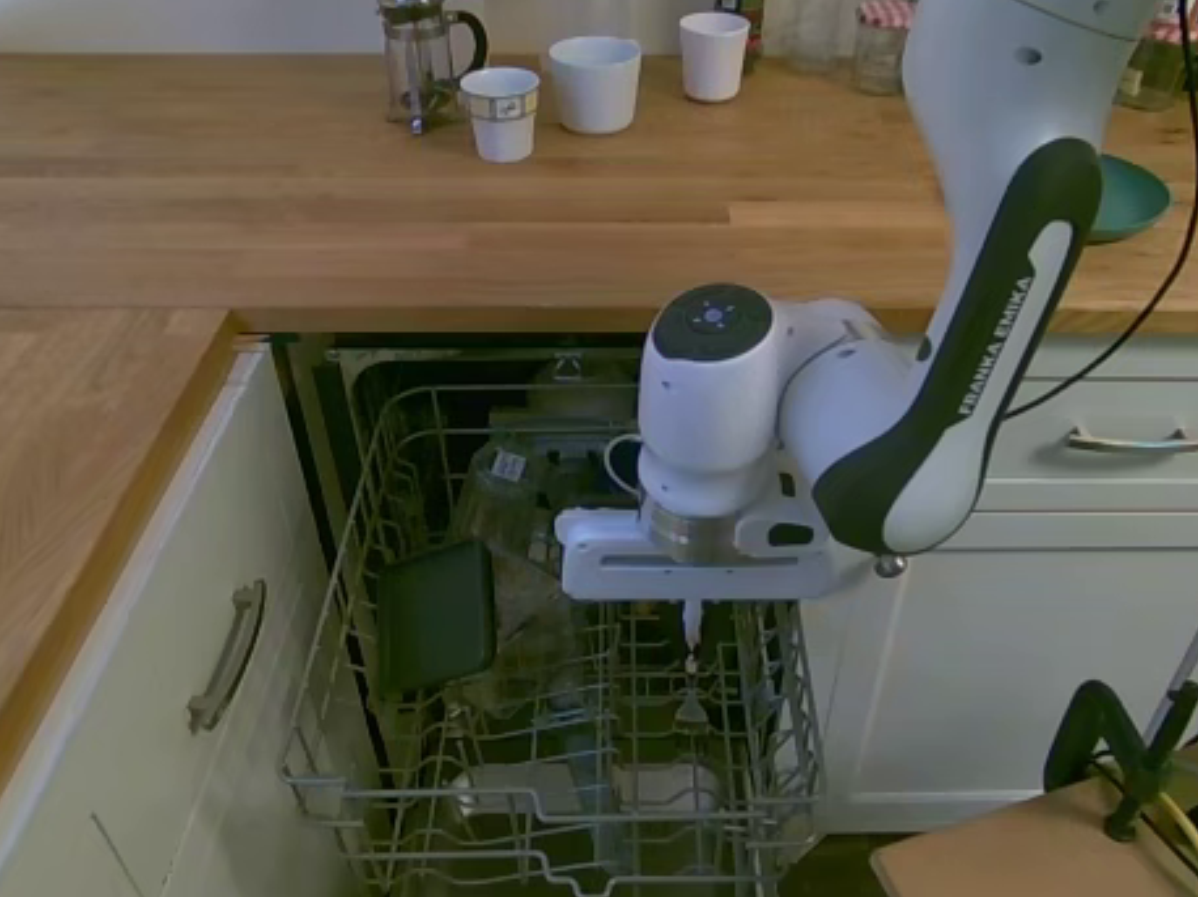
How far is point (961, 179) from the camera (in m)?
0.499
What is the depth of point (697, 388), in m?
0.600
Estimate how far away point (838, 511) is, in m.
0.574
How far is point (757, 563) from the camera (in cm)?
73.9
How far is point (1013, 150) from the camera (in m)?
0.487
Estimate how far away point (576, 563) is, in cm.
73.7
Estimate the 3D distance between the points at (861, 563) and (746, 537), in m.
0.112
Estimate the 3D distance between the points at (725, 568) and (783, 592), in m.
0.051
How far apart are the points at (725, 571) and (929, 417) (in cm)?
24.7
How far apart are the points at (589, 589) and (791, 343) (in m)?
0.254
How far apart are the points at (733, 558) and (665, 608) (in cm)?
7.8
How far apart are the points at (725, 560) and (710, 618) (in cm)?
7.3
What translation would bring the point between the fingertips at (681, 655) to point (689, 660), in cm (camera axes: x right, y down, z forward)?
0.5, 0.1, -1.4
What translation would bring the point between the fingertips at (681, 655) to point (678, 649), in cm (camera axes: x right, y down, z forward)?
-0.4, -1.0, -2.4
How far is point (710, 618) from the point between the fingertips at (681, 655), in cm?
6.7
